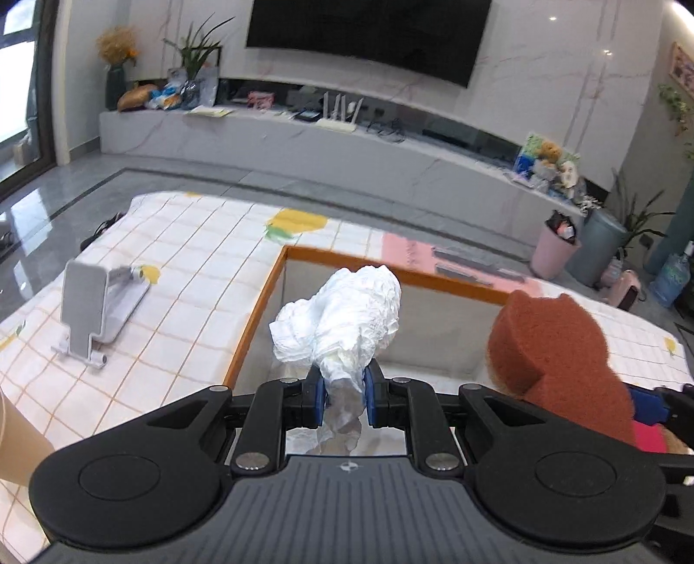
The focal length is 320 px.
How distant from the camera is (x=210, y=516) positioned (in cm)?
4.3

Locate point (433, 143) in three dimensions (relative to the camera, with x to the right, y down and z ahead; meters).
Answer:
(0.461, -0.791, 1.583)

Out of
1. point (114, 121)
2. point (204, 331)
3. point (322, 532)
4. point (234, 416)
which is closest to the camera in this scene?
point (322, 532)

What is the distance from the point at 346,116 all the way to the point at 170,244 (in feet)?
4.791

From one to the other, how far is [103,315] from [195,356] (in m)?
0.094

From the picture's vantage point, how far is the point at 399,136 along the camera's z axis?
1549mm

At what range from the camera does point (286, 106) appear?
62.42 inches

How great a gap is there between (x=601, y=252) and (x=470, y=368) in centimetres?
159.3

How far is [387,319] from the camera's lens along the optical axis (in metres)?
0.141

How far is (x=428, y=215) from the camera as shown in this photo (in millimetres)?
1570

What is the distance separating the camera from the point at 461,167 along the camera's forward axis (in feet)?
4.662

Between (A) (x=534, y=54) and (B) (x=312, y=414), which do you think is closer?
(B) (x=312, y=414)

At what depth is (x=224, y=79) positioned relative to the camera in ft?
4.965

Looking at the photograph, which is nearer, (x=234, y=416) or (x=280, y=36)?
(x=234, y=416)

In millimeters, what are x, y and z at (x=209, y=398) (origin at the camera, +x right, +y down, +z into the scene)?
(-40, 32, 84)

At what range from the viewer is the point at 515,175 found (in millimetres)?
1540

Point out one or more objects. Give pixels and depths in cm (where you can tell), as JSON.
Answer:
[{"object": "sponge", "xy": [560, 352], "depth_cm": 11.6}, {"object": "crumpled white cloth", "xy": [343, 315], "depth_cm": 13.5}, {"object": "grey phone stand", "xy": [93, 308], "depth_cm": 21.7}, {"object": "orange-rimmed box", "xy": [260, 304]}]

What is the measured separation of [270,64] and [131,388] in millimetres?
1809
